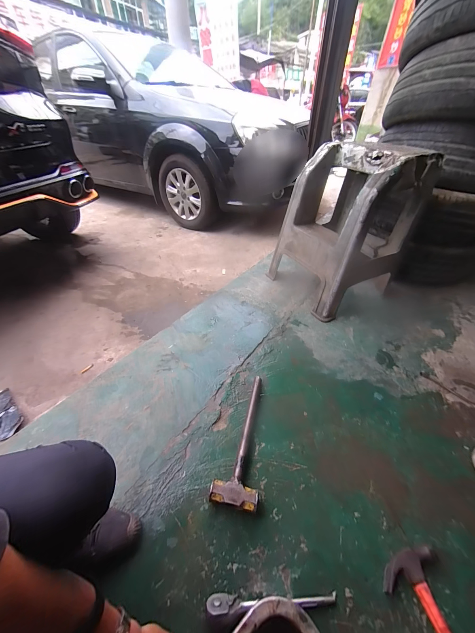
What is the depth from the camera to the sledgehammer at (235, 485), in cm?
66.6
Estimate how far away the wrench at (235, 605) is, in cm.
44.5
